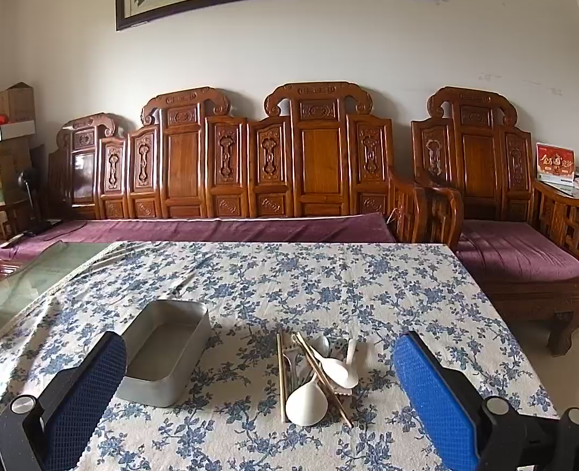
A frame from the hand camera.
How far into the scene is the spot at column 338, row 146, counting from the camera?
Approx. 1.53 m
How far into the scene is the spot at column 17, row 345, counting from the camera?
Approx. 0.48 m
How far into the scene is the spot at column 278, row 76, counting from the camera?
Approx. 1.54 m
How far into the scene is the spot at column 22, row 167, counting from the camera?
Approx. 1.62 m
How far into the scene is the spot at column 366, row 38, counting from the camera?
Approx. 1.41 m
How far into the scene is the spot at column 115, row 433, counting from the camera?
Approx. 0.34 m
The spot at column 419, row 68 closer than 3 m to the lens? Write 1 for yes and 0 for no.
1
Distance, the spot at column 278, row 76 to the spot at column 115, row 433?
Approx. 1.62 m
